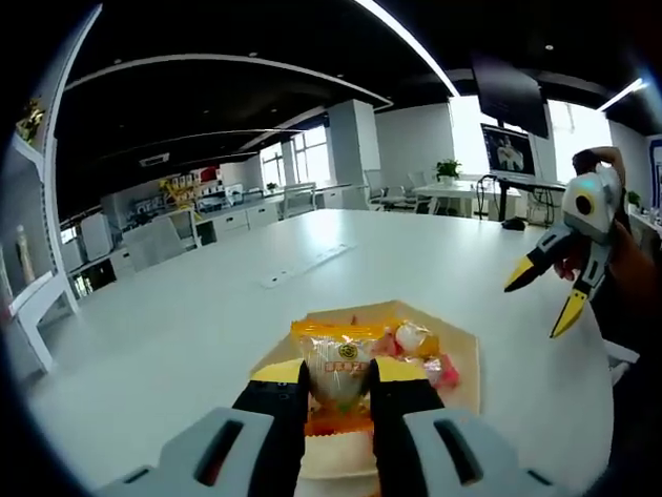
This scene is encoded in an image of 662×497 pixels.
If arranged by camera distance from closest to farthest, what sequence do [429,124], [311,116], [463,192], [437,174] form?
[463,192] → [437,174] → [429,124] → [311,116]

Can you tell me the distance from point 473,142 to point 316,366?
15.460ft

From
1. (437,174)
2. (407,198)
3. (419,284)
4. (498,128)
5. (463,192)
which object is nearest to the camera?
(419,284)

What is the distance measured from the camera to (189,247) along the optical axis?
5.681 ft

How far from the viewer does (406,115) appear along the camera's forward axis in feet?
12.95

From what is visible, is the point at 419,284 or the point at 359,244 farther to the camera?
the point at 359,244

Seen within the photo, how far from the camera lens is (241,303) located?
0.36m

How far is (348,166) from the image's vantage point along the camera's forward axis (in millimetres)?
4148

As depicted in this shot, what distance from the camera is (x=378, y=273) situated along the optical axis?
41.2 centimetres

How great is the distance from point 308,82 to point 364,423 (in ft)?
13.72

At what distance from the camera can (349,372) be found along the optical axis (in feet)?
0.30

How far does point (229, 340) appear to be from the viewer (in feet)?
0.87

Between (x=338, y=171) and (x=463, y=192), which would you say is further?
(x=338, y=171)

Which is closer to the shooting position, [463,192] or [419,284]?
[419,284]

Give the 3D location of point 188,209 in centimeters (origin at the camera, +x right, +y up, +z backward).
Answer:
(-132.3, 36.4, -173.5)

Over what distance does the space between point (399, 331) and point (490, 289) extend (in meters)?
0.21

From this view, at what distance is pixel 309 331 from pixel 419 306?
0.23 m

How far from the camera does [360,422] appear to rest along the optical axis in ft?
0.26

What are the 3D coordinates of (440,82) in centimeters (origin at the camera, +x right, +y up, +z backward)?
(203.9, 317.6, -294.7)

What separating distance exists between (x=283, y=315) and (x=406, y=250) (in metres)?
0.33

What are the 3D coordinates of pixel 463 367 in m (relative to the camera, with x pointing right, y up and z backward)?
(0.123, -0.111, -0.158)

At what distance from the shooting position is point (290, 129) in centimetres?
522.8

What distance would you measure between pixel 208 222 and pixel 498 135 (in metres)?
2.37
